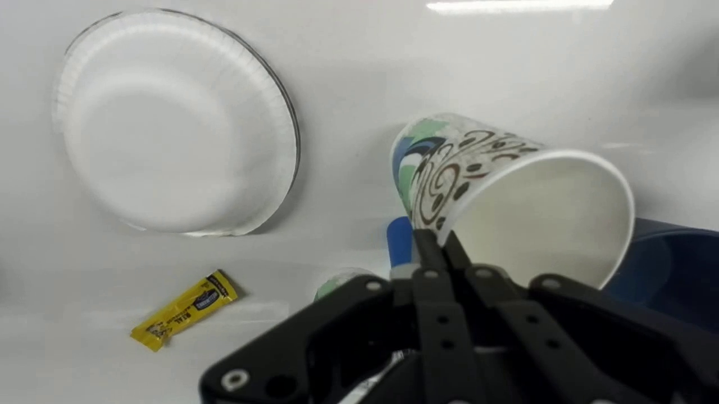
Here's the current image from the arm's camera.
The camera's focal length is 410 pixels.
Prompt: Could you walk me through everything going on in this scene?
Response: A black gripper is holding a patterned paper cup tilted on its side above a shiny white surface. A white paper plate and a small yellow packet lie to the left, and a dark blue object sits at the right edge. Something with a blue top and another item are partly hidden behind the gripper.

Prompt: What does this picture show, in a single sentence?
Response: It shows a black gripper grasping a decorated paper cup over a white surface, with a white plate, a yellow packet and a dark blue object around it.

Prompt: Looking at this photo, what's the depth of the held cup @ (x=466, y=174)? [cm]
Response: 16 centimeters

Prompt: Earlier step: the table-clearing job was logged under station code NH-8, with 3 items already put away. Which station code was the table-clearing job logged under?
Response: The job was logged under station code NH-8.

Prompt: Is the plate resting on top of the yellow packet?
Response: No, the packet lies on the white surface, apart from the plate.

